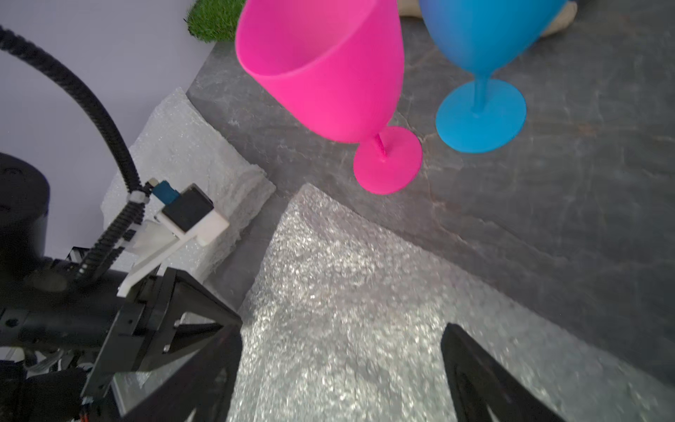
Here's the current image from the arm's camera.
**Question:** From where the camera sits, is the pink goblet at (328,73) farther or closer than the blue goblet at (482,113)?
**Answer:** closer

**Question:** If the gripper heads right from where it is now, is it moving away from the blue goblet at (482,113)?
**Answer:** nope

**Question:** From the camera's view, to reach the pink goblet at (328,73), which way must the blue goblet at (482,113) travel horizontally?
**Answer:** left

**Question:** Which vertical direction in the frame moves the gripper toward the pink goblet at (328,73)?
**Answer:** up

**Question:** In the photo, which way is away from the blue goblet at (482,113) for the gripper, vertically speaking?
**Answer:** down

